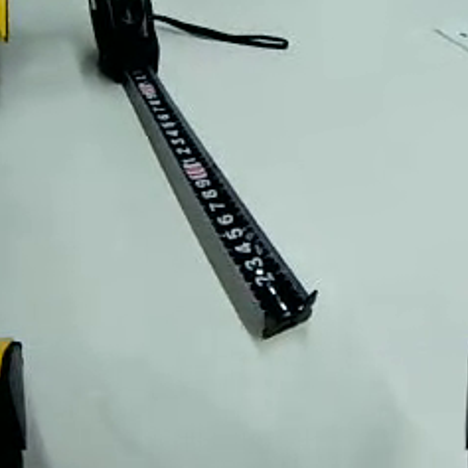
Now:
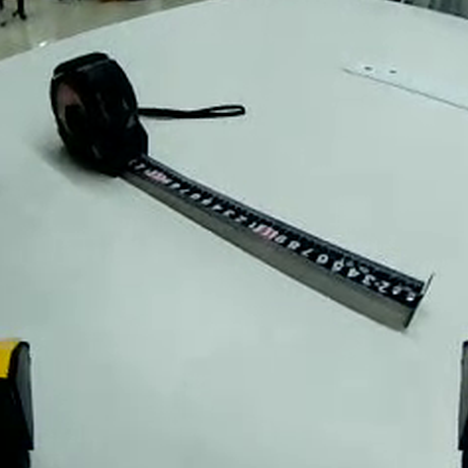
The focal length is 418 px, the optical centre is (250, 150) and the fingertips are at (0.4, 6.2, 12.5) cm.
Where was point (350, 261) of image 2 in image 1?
[250, 234]
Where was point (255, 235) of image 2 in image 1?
[183, 172]
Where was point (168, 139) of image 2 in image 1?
[197, 59]
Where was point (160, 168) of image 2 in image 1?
[155, 83]
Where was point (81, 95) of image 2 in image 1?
[97, 1]
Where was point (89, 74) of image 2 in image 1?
out of view
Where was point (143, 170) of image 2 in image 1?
[140, 82]
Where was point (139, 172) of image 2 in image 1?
[137, 83]
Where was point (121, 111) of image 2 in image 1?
[126, 21]
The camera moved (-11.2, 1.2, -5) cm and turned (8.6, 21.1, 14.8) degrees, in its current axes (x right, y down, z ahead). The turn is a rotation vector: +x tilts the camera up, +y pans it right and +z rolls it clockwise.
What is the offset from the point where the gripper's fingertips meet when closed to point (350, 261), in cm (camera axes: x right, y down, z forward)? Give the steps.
Same point in image 1: (250, 234)
Lens distortion: small
With the camera's turn undone = (250, 234) rotated by (-8.6, -21.1, -14.8) degrees = (120, 328)
Shift in x = 120 - 350 = -230 px
Pixels from centre = 120 - 250 = -130 px
Depth = (focal length * move right - pixels from centre * move ahead) / shift = (418 * (-11.2) - (-130) * (-5)) / (-230) = (-4681.6 - 650) / (-230) = -5331.6 / (-230) = 23.2 cm
Right of the camera: about 5.8 cm
Down from the camera: about 6.5 cm
Offset = (right, down, depth) - fingertips = (5.8, 6.5, 23.2) - (0.4, 6.2, 12.5) = (5.4, 0.3, 10.7) cm
Between the fingers? no
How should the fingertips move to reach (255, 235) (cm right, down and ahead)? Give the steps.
Same point in image 1: (183, 172)
Lens distortion: small
With the camera's turn undone = (183, 172) rotated by (-8.6, -21.1, -14.8) degrees = (23, 285)
Shift in x = 23 - 255 = -232 px
Pixels from centre = 23 - 250 = -227 px
Depth = (focal length * move right - pixels from centre * move ahead) / shift = (418 * (-11.2) - (-227) * (-5)) / (-232) = (-4681.6 - 1135) / (-232) = -5816.6 / (-232) = 25.1 cm
Right of the camera = (x - centre x) * depth / focal length = (255 - 250) * 25.1 / 418 = 0.3 cm
Down from the camera = (y - centre y) * depth / focal length = (235 - 150) * 25.1 / 418 = 5.1 cm
Offset = (right, down, depth) - fingertips = (0.3, 5.1, 25.1) - (0.4, 6.2, 12.5) = (-0.1, -1.1, 12.6) cm
Between the fingers? no
